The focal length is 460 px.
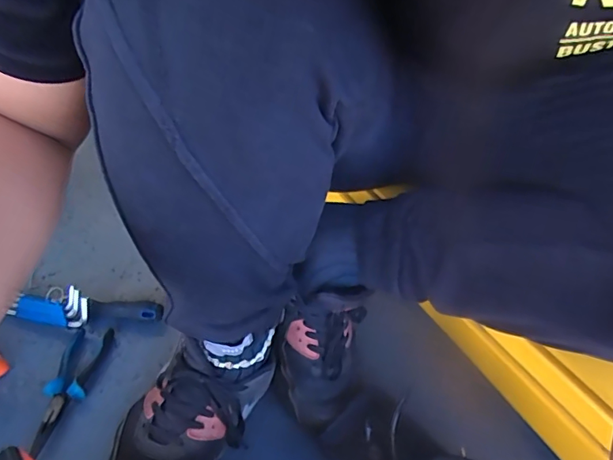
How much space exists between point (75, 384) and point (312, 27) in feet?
1.658

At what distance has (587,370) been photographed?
36.6 centimetres

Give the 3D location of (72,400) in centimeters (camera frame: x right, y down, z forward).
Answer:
(-27.1, 19.8, 52.3)

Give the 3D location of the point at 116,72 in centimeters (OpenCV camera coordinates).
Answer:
(-8.7, -7.2, 21.1)

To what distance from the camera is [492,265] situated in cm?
36.8

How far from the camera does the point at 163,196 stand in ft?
0.832

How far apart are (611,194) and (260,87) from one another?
268 millimetres

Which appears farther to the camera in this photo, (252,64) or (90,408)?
(90,408)

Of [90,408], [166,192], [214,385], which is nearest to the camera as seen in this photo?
[166,192]

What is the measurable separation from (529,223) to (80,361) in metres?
0.539

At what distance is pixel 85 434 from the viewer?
0.505 meters

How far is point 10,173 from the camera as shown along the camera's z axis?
0.953 feet

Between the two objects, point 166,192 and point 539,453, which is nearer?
point 166,192

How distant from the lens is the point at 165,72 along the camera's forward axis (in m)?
0.204

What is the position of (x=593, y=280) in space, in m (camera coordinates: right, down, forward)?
(0.198, 0.035, 0.316)

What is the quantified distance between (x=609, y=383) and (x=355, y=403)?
250mm

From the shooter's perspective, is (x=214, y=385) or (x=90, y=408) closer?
(x=214, y=385)

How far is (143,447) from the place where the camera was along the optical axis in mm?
434

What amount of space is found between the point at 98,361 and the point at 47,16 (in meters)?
0.456

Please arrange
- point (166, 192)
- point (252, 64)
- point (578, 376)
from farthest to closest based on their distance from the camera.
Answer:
point (578, 376) → point (166, 192) → point (252, 64)

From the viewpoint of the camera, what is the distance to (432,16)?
22.9 centimetres

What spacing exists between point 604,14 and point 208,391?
1.396 ft

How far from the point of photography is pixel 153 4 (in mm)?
192
